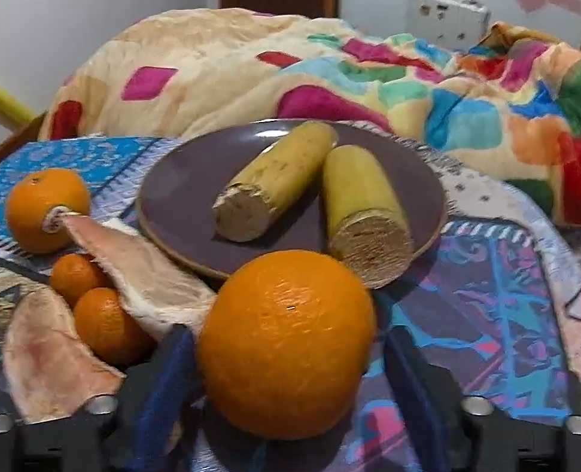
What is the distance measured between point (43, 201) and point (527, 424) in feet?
0.802

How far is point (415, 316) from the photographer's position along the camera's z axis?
0.563ft

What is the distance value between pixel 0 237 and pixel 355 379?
27.2cm

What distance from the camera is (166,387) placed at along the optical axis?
84 millimetres

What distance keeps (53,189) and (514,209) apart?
314 mm

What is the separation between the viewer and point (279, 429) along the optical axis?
3.89 inches

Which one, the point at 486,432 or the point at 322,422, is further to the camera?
the point at 322,422

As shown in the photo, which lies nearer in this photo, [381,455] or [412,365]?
[412,365]

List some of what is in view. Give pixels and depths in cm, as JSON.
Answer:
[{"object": "big orange", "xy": [287, 343], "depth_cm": 9.7}]

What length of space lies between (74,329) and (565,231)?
22.43 inches

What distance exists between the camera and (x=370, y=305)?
4.60 inches

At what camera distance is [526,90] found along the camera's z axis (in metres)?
0.599

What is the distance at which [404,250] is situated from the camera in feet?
0.494

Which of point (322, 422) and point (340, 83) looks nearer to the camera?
point (322, 422)

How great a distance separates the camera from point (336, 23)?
0.910m

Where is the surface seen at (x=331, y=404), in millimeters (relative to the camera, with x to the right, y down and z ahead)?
(12, 49, 99)

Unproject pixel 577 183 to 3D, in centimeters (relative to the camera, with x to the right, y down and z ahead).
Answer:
(39.8, -7.5, 39.5)

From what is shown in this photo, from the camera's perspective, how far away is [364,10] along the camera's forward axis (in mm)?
1709
